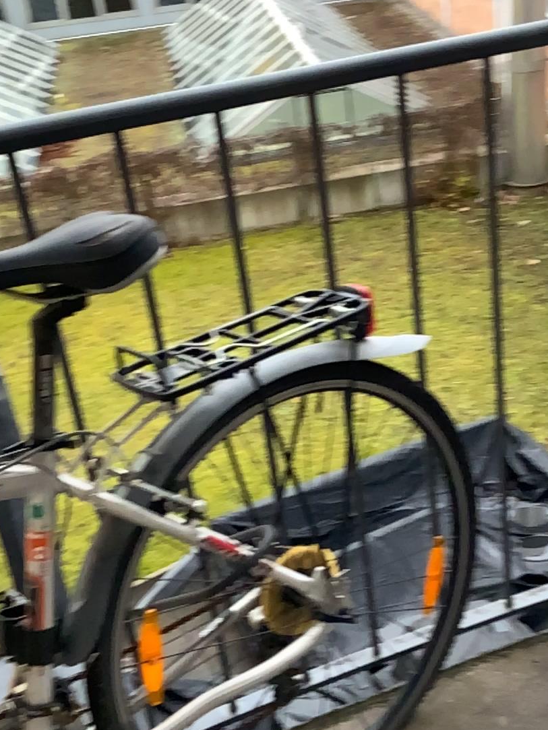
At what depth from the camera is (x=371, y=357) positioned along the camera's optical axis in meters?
1.49

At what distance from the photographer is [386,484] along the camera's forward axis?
5.20 ft

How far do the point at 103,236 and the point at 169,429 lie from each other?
271 mm

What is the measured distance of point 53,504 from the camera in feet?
4.11

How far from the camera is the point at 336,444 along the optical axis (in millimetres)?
1515

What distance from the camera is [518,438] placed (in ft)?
5.69

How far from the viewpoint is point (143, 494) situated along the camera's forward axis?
128 centimetres

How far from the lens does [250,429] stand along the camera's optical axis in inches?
55.4

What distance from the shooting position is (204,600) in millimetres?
1459

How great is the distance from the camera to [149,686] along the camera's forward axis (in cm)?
141

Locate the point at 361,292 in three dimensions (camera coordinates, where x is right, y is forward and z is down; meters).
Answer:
(0.13, 1.53, -0.10)

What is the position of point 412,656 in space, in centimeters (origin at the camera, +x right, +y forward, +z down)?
(23, 175, 48)

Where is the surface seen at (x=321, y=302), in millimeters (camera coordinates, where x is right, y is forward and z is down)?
(62, 1414, -82)
